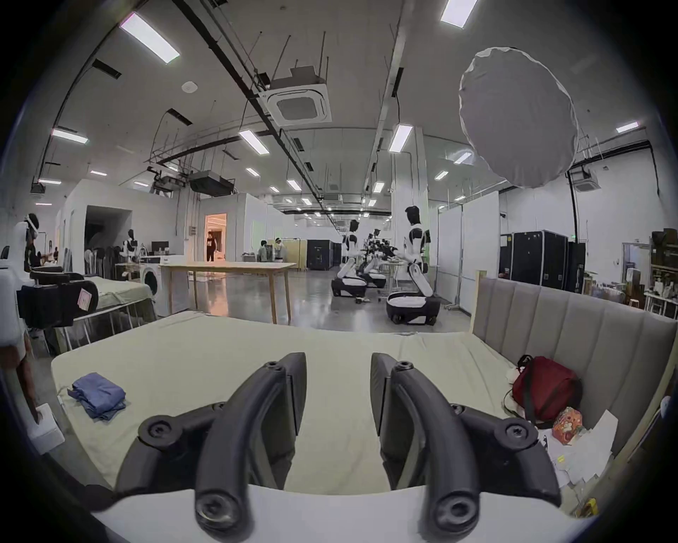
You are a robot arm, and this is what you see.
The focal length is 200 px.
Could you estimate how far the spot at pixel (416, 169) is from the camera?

about 5.52 meters

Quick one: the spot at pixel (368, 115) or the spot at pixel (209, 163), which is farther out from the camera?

the spot at pixel (209, 163)

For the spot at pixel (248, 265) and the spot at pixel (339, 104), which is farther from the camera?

the spot at pixel (339, 104)

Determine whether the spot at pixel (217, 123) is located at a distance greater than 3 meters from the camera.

yes

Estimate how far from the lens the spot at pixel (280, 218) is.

about 8.10 meters

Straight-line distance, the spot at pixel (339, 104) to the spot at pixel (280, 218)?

about 5.12 meters

